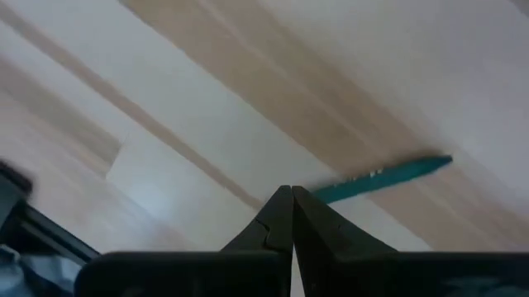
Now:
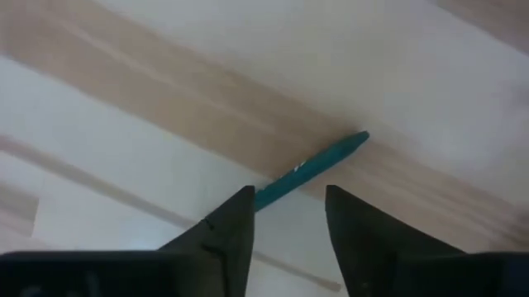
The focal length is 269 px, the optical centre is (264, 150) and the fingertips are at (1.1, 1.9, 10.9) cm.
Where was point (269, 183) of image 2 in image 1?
[340, 182]
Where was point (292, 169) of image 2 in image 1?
[367, 174]
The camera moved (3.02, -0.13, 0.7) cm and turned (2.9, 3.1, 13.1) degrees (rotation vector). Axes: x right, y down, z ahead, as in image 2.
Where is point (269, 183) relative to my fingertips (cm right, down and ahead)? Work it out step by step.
Same point in image 1: (340, 182)
Lens distortion: small
Corrected for the turn = (340, 182) rotated by (-2.9, -3.1, -13.1) degrees = (332, 179)
Shift in x = 332 - 269 = 63 px
Pixels from centre = 332 - 264 = 68 px
Depth = (focal length * move right - pixels from centre * move ahead) / shift = (269 * 3.02 - 68 * 0.7) / 63 = (812.38 - 47.6) / 63 = 764.78 / 63 = 12.1 cm
Right of the camera = (x - centre x) * depth / focal length = (269 - 264) * 12.1 / 269 = 0.2 cm
Down from the camera = (y - centre y) * depth / focal length = (183 - 150) * 12.1 / 269 = 1.5 cm
Offset = (right, down, depth) - fingertips = (0.2, 1.5, 12.1) - (1.1, 1.9, 10.9) = (-0.9, -0.4, 1.2) cm
If I closed now, would that point be between the fingertips? maybe
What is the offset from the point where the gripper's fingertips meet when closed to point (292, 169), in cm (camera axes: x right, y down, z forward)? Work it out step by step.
Same point in image 1: (367, 174)
Lens distortion: small
Corrected for the turn = (367, 174) rotated by (-2.9, -3.1, -13.1) degrees = (355, 165)
Shift in x = 355 - 292 = 63 px
Pixels from centre = 355 - 264 = 91 px
Depth = (focal length * move right - pixels from centre * move ahead) / shift = (269 * 3.02 - 91 * 0.7) / 63 = (812.38 - 63.7) / 63 = 748.68 / 63 = 11.9 cm
Right of the camera = (x - centre x) * depth / focal length = (292 - 264) * 11.9 / 269 = 1.2 cm
Down from the camera = (y - centre y) * depth / focal length = (169 - 150) * 11.9 / 269 = 0.8 cm
Offset = (right, down, depth) - fingertips = (1.2, 0.8, 11.9) - (1.1, 1.9, 10.9) = (0.1, -1.1, 1.0) cm
If I closed now, would that point be between the fingertips? maybe
